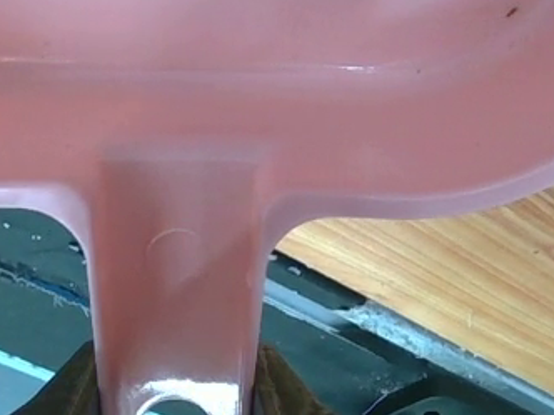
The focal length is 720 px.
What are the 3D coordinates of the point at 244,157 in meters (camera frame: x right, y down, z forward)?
(-0.005, -0.007, 0.106)

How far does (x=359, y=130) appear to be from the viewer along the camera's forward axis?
112 millimetres

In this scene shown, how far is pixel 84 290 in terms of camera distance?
0.245 metres

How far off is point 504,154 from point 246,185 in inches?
1.42

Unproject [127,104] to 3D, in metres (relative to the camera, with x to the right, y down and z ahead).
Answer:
(-0.024, -0.016, 0.112)

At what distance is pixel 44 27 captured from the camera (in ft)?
0.376

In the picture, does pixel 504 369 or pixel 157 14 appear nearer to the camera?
pixel 157 14

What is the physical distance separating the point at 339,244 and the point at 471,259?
1.57 inches

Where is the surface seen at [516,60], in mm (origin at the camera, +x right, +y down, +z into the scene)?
(35, -21, 114)

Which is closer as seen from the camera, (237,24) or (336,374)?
(237,24)

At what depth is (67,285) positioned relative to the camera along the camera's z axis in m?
0.242

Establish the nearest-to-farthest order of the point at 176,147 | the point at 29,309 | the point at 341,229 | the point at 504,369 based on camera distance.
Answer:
the point at 176,147 < the point at 341,229 < the point at 29,309 < the point at 504,369

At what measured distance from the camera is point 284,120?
11.3 centimetres

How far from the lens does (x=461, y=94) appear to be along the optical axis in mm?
115

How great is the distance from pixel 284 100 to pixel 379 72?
0.016m

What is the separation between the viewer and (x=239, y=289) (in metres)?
0.110

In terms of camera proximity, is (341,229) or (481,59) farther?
(341,229)

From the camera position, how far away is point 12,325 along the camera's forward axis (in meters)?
0.261

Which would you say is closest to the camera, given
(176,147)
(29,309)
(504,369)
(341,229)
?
(176,147)

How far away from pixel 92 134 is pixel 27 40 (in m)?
0.023

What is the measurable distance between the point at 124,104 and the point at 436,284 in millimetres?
152

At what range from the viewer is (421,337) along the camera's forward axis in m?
0.260

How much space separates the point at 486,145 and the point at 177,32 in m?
0.050
